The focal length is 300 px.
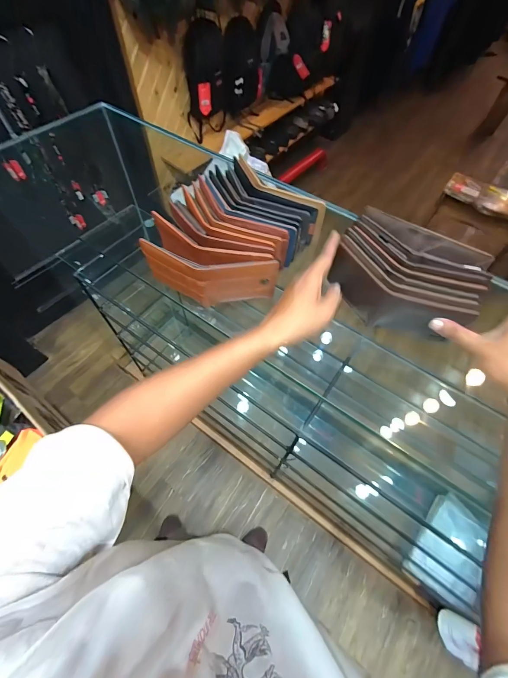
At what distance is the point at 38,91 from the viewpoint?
1105 millimetres

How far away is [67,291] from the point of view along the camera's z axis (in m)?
1.64

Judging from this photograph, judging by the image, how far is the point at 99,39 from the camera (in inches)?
45.30

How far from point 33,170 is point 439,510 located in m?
2.17

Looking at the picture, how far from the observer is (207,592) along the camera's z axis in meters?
0.32

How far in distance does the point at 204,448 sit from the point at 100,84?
1.66 metres

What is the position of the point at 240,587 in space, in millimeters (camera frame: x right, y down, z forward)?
(-16, 298, 355)

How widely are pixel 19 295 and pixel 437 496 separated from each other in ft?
6.86

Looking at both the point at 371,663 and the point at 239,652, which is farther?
the point at 371,663

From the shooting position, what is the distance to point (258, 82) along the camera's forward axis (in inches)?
69.25

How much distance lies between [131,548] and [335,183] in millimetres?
2831

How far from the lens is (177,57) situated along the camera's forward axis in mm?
1421

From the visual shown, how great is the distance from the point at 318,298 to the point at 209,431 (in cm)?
116.9

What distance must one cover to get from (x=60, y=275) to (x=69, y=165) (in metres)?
0.54

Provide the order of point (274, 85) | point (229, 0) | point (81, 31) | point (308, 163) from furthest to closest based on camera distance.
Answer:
point (308, 163), point (274, 85), point (229, 0), point (81, 31)

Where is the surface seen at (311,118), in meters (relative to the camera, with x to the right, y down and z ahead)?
(0.455, -1.736, 2.328)

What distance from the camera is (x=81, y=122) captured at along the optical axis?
125.9 centimetres

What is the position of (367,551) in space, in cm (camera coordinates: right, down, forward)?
(45.8, 86.0, 119.7)

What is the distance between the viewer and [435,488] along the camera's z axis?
1.23m

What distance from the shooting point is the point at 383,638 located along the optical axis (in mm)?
1148

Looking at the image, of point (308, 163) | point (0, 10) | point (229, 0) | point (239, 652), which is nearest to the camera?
point (239, 652)

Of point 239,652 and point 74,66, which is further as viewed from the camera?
point 74,66

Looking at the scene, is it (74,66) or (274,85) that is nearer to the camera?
(74,66)
